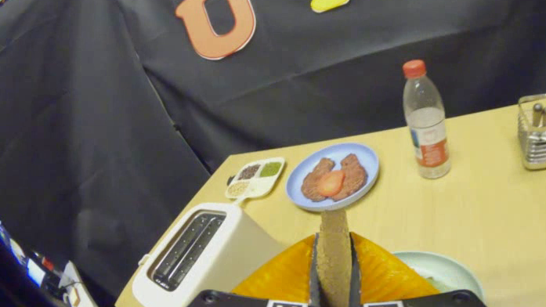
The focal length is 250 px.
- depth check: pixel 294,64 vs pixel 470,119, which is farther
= pixel 294,64
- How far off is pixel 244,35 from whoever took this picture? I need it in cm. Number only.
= 72.9
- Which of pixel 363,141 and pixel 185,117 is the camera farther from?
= pixel 185,117
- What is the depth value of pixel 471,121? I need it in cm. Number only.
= 45.1
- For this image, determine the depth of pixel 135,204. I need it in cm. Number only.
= 89.8
